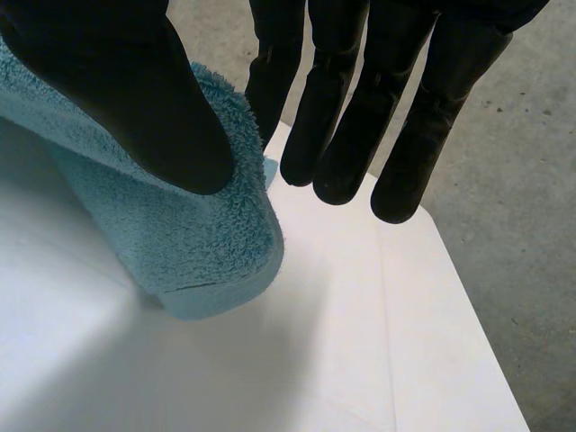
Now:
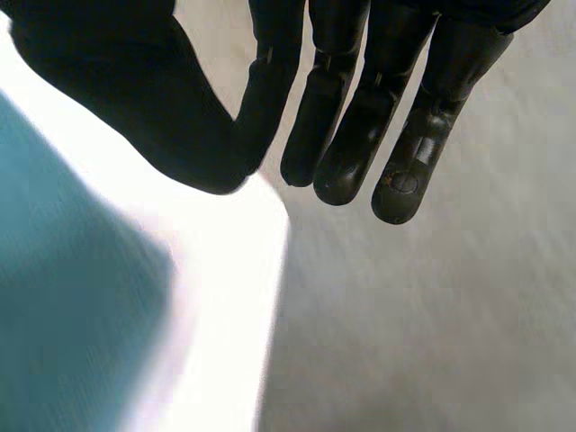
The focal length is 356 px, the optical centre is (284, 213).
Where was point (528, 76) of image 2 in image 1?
out of view
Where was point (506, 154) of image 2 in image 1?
out of view
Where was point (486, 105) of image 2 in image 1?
out of view
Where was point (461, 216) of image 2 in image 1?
out of view
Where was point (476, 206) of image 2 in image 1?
out of view
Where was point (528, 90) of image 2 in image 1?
out of view
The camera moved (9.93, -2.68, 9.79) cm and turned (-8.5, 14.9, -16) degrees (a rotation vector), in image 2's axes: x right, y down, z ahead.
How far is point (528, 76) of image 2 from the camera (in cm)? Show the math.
Match in image 1: out of view, so can't triangulate
Depth by eye ≈ 51.8 cm
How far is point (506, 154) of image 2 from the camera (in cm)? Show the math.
Match in image 1: out of view, so can't triangulate
Depth by eye ≈ 57.6 cm
